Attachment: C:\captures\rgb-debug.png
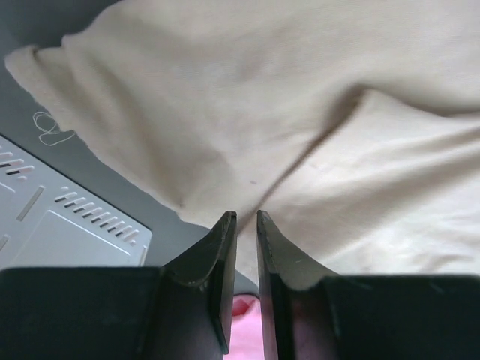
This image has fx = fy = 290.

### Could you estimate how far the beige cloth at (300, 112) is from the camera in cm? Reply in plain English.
It's 14.6 cm away.

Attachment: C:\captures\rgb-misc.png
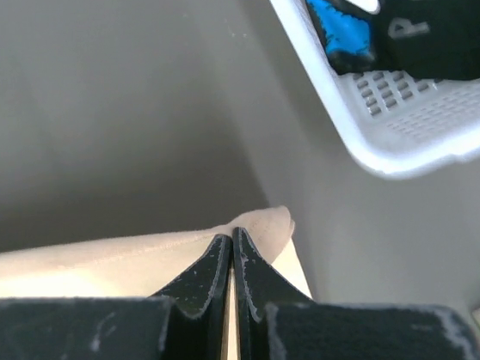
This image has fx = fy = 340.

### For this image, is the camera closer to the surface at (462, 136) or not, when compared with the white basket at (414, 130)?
yes

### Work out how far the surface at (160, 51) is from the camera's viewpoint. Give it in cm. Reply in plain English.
The surface at (160, 51) sits about 35.5 cm away.

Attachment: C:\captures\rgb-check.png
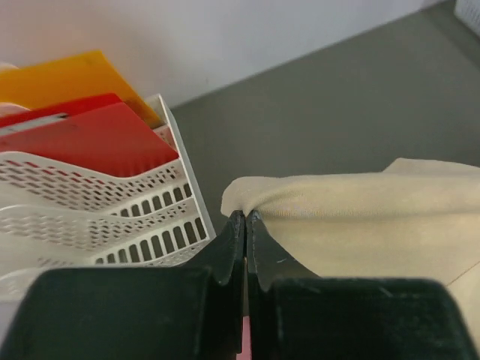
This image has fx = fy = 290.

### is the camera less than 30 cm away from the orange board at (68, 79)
no

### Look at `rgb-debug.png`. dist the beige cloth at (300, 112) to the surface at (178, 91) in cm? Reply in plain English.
Roughly 6.0 cm in a straight line.

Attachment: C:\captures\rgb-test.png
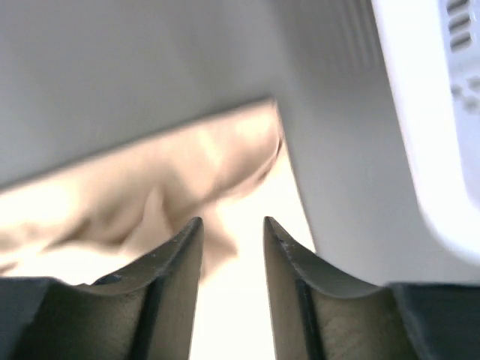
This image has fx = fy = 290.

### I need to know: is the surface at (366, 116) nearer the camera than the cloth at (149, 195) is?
yes

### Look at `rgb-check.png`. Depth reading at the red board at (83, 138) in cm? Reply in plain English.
Around 39.6 cm.

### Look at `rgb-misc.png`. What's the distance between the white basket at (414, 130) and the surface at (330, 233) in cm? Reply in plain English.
About 12.7 cm.

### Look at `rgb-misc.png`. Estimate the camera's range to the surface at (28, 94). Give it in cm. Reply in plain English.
Depth: 38.5 cm.

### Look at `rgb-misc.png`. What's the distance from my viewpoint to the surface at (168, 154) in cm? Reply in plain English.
That's 36.2 cm.

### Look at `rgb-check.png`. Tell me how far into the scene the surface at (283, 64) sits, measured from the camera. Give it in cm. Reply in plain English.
Roughly 72.0 cm.

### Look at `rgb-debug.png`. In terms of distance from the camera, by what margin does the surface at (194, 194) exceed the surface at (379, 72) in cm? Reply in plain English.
Around 3.6 cm deeper.

